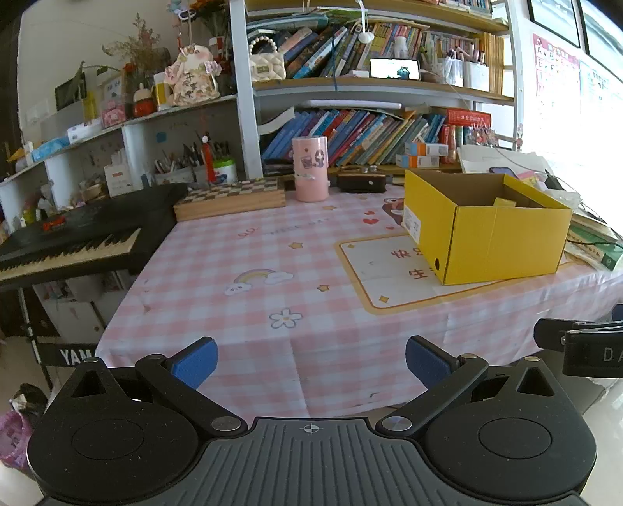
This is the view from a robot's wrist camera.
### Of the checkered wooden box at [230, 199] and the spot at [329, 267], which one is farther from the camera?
checkered wooden box at [230, 199]

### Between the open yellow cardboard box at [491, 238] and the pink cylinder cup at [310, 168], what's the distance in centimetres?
46.1

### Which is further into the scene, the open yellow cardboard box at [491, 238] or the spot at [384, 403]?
spot at [384, 403]

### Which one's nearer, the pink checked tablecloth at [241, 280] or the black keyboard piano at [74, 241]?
pink checked tablecloth

